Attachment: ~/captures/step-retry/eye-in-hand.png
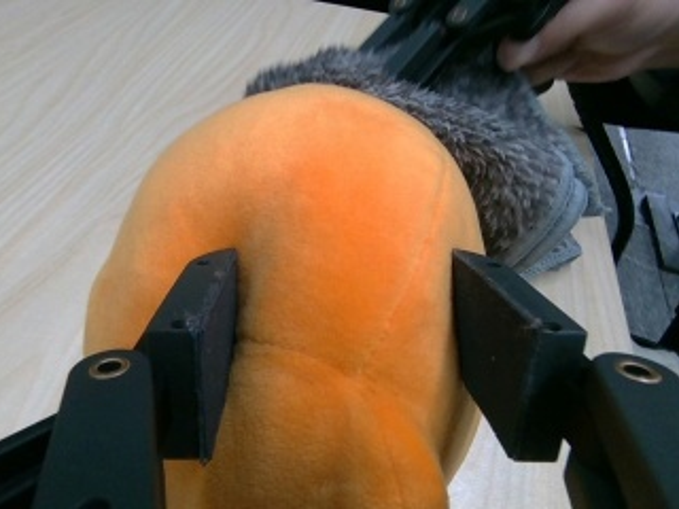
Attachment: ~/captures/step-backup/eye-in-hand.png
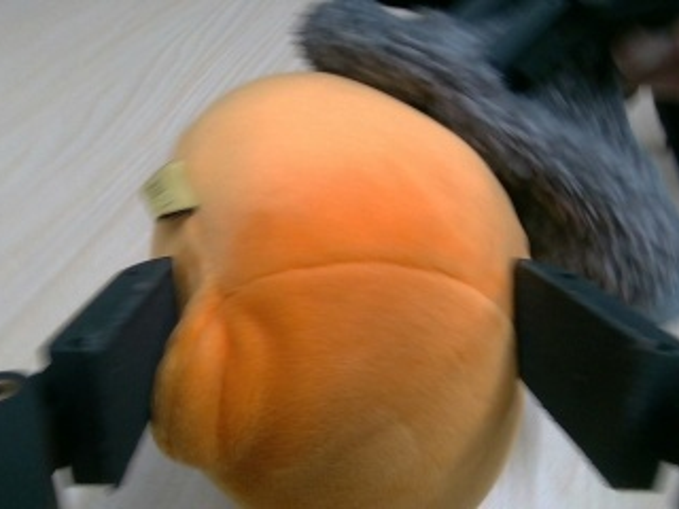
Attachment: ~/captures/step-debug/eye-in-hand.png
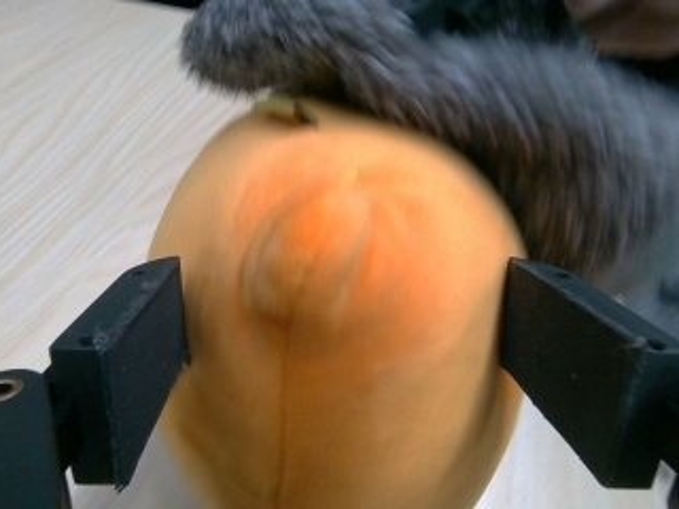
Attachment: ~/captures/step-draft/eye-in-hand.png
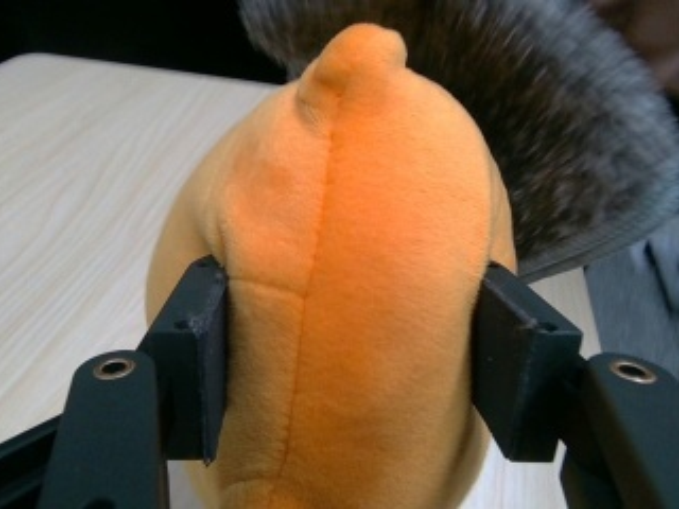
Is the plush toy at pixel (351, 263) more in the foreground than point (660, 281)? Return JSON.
{"estimate": true}
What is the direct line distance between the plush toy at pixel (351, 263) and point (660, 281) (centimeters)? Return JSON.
{"estimate_cm": 150.9}
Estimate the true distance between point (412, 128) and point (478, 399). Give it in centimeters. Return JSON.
{"estimate_cm": 5.1}
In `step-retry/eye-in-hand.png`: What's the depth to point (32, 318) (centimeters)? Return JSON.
{"estimate_cm": 18.2}
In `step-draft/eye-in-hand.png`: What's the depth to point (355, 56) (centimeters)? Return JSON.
{"estimate_cm": 8.1}
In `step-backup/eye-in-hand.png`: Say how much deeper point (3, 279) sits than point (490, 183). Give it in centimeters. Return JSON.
{"estimate_cm": 10.1}
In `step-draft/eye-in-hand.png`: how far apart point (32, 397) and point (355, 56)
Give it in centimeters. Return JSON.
{"estimate_cm": 22.5}
